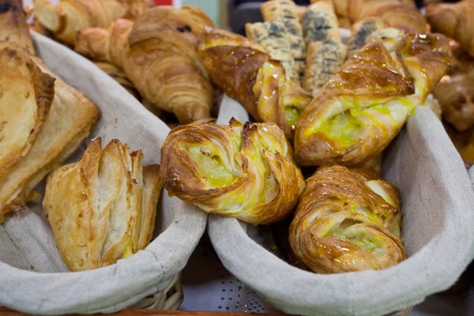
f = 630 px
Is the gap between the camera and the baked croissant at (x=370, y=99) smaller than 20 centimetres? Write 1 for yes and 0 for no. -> 0
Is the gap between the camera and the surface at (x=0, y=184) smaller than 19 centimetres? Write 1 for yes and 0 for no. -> 0
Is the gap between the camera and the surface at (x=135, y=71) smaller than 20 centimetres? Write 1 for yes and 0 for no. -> 0
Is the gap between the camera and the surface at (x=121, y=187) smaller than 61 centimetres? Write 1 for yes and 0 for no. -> 1
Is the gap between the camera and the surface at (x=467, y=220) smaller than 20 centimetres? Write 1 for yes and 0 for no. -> 0
